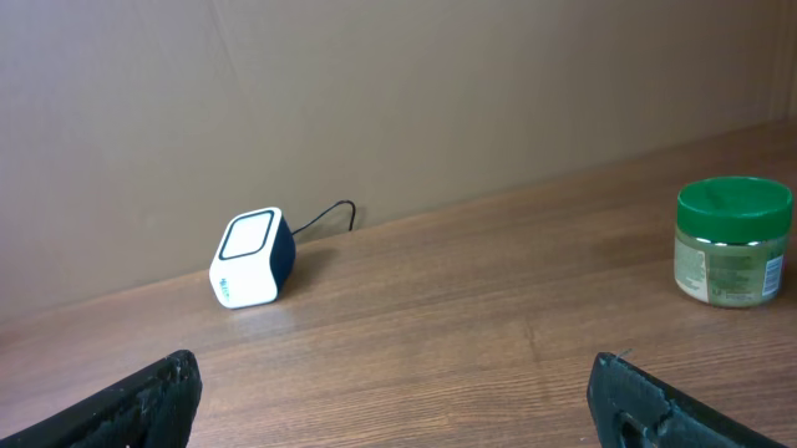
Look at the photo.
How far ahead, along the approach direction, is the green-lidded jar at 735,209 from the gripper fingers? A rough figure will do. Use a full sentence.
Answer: For the fingertips to be even with the green-lidded jar at 735,209, the arm must advance 0.19 m.
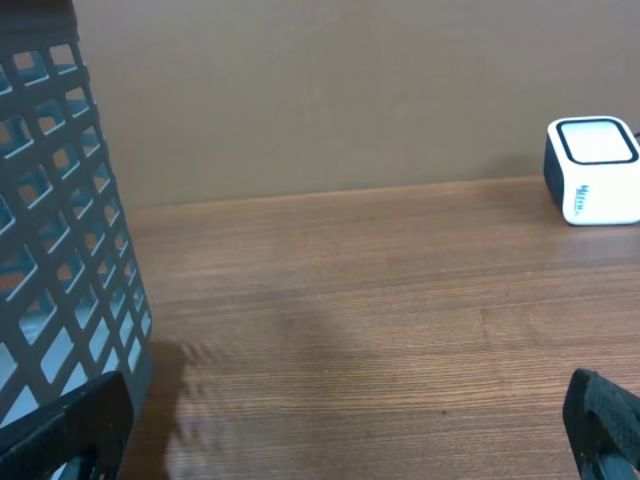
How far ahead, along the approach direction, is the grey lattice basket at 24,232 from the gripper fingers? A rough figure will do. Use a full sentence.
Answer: For the fingertips to be even with the grey lattice basket at 24,232, the arm must advance 0.09 m.
